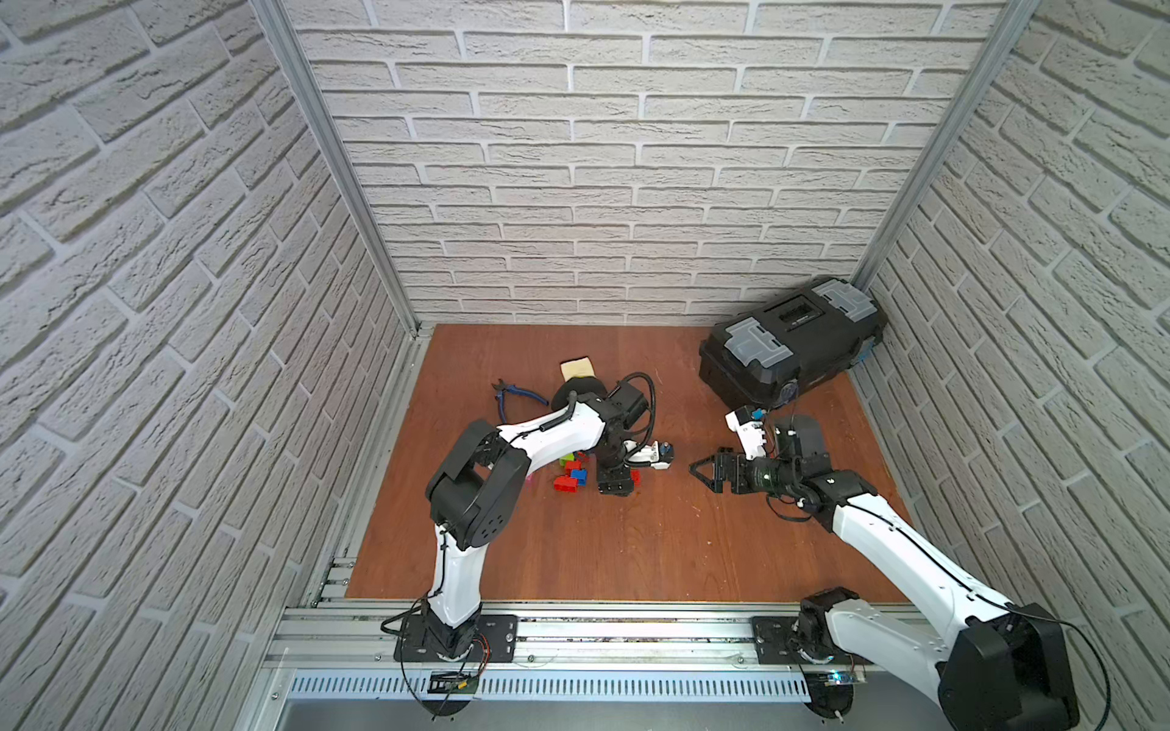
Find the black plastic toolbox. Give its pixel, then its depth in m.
(757, 359), 0.925 m
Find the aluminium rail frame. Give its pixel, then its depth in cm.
(559, 657), 74.4 cm
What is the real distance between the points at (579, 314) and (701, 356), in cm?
37.6
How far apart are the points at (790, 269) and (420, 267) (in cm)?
94.8
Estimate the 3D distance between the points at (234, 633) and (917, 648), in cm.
94.1
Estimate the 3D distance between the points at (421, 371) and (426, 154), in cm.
51.6
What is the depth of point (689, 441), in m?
1.006
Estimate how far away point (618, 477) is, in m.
0.814
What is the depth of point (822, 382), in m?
1.087
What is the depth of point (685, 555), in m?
0.849
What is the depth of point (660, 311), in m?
1.239
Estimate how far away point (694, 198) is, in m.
0.985
